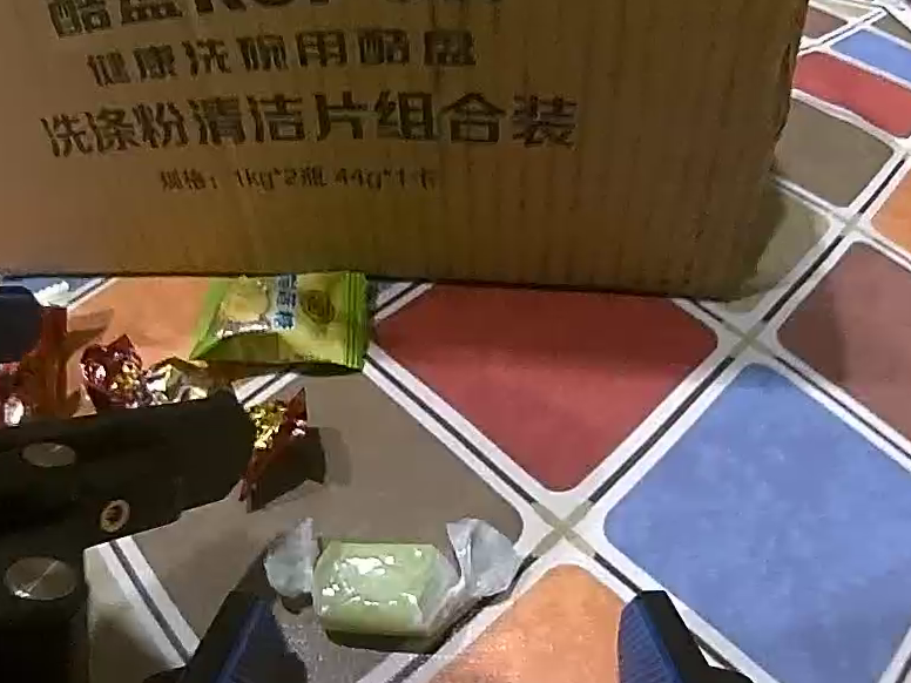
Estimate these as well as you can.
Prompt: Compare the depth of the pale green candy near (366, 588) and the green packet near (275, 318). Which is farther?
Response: The green packet is further.

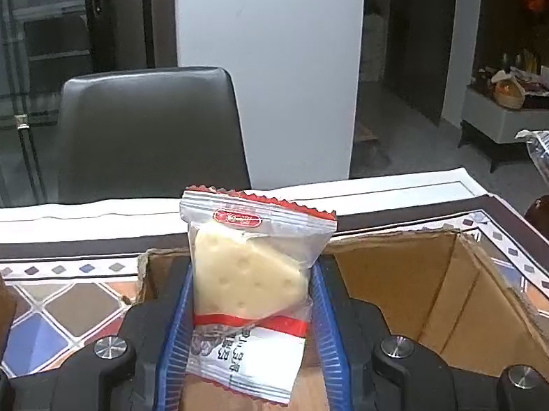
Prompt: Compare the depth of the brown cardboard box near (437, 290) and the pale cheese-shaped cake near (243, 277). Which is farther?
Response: The brown cardboard box is further.

